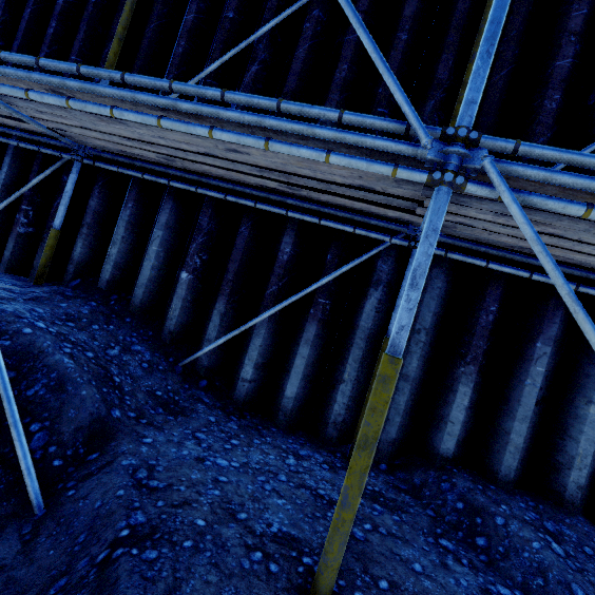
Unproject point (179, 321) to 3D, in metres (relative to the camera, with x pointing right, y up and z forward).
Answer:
(-1.28, -0.25, 3.76)

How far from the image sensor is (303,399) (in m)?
3.40

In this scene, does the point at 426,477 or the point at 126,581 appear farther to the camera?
the point at 426,477

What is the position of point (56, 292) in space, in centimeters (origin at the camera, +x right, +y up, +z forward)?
(-261, 6, 379)

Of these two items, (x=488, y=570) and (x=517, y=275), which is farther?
(x=517, y=275)

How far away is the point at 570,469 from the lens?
8.97ft

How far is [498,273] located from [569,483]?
71.2 inches

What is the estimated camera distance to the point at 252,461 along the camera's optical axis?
2.62 metres

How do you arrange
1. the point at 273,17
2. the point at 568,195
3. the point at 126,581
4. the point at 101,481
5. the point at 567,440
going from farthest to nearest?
the point at 273,17 > the point at 567,440 > the point at 101,481 > the point at 568,195 > the point at 126,581

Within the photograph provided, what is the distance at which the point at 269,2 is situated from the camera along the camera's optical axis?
3.68m

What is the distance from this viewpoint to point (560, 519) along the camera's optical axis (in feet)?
8.46

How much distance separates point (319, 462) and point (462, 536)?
115cm

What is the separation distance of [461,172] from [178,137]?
2122mm

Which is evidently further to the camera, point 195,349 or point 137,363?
point 195,349

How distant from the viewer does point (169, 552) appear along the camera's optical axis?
1677mm

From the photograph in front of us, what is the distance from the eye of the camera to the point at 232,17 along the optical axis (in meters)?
3.80

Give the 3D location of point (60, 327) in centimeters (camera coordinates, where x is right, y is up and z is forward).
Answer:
(-213, -26, 315)

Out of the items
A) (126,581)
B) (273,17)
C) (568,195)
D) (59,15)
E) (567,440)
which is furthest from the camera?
(59,15)

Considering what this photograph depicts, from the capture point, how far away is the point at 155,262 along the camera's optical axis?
12.7 feet

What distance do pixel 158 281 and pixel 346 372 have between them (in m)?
2.34

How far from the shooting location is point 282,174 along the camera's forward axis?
275 cm

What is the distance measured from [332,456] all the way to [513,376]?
5.78 ft

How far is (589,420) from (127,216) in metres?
4.96
